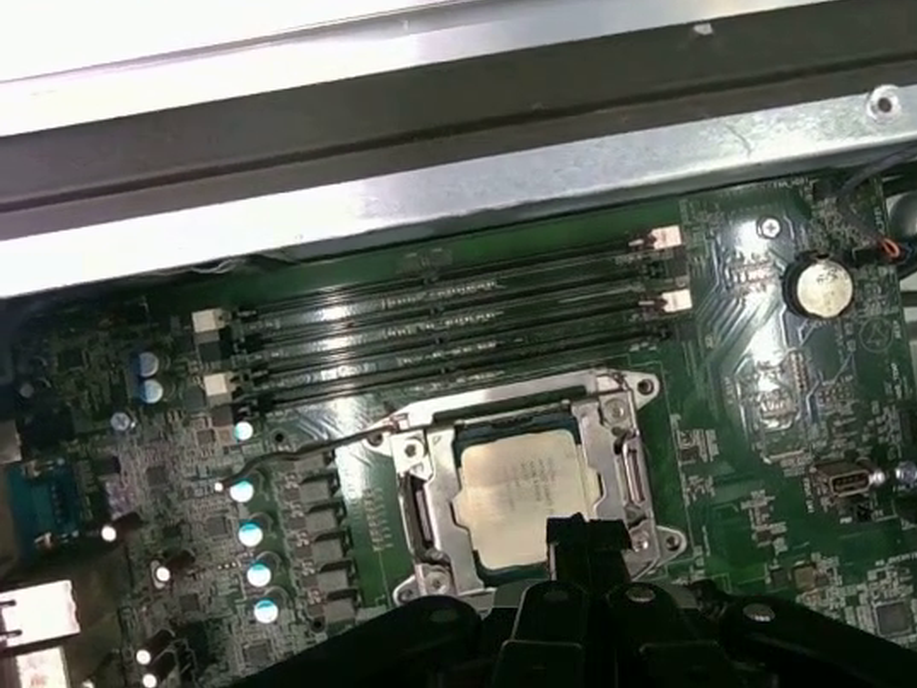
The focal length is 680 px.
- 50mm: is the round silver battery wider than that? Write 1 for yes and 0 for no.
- 0
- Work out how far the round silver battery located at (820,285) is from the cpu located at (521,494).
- 126mm
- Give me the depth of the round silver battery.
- 235mm
